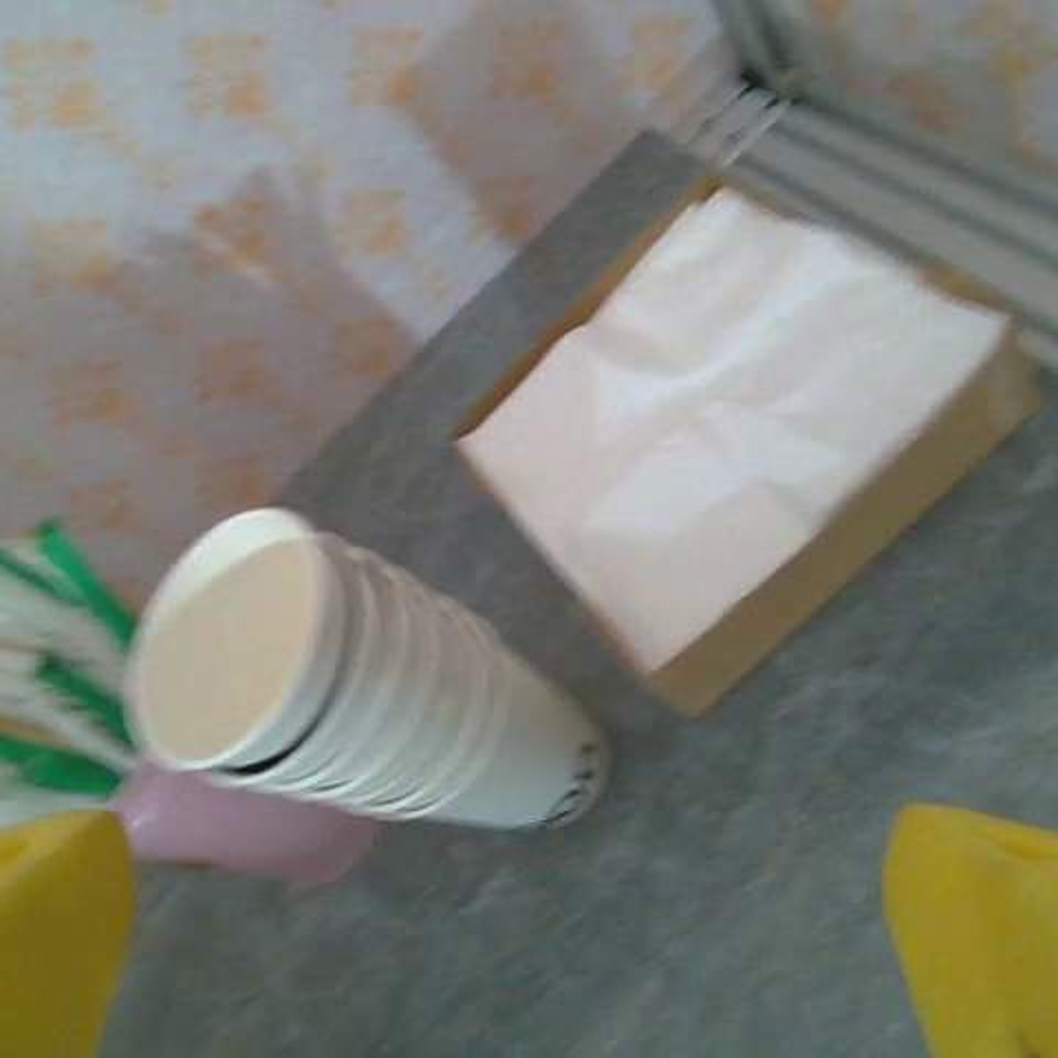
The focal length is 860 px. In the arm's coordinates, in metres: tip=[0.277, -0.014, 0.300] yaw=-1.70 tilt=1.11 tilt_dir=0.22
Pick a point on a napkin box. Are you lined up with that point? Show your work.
Napkin box: at (995, 397)
Where the gripper would land if it went straight down: (983, 982)
Error right in the image ≈ 0.066 m
Error up in the image ≈ 0.209 m
Image right, in the arm's axes = (cos(yaw), sin(yaw)) = (cos(-1.70), sin(-1.70)) = (-0.129, -0.992)
Image up, in the arm's axes = (-sin(yaw), cos(yaw)) = (0.992, -0.129)
Move = error right × image right + error up × image up = 0.066 × (-0.129, -0.992) + 0.209 × (0.992, -0.129) = (0.199, -0.092) m
Goal = tip + move = (0.277, -0.014) + (0.199, -0.092) = (0.476, -0.106) m
Distance to move = √(0.199² + (-0.092)²) = 0.219 m
Lined up (within 0.02 m)? 0.219 ≥ 0.02, so no
